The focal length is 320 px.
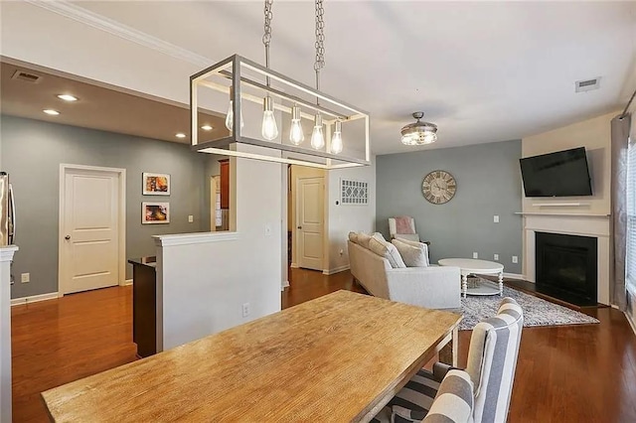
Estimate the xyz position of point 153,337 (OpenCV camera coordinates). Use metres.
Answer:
(-1.34, 1.02, 2.62)

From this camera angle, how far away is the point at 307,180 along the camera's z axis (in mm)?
6734

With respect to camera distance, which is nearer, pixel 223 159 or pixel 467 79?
pixel 467 79

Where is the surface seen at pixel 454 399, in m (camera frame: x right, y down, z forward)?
(0.29, 0.40, 0.68)

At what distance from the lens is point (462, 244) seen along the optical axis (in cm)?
645

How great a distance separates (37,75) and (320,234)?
4717 millimetres

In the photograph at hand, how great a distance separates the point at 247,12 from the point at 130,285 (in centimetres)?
503

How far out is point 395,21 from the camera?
2062 mm

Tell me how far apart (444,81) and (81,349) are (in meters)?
4.24

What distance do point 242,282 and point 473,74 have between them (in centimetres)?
287

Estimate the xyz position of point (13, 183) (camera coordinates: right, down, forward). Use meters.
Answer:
(-4.05, -0.38, 4.29)

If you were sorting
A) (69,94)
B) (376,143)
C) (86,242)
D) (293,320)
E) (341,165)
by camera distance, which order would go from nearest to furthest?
(293,320), (341,165), (69,94), (86,242), (376,143)

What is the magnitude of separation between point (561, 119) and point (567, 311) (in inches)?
102

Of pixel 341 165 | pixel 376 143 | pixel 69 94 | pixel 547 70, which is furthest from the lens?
pixel 376 143

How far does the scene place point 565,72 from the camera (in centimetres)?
291

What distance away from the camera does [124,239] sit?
5387mm

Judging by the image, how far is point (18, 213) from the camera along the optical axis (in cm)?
432

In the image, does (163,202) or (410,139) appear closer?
(410,139)

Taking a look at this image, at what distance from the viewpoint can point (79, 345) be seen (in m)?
3.07

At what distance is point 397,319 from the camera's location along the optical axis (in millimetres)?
1643

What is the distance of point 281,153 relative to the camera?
9.96ft

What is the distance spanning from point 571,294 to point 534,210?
4.85ft

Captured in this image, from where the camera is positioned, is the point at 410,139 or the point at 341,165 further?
the point at 410,139
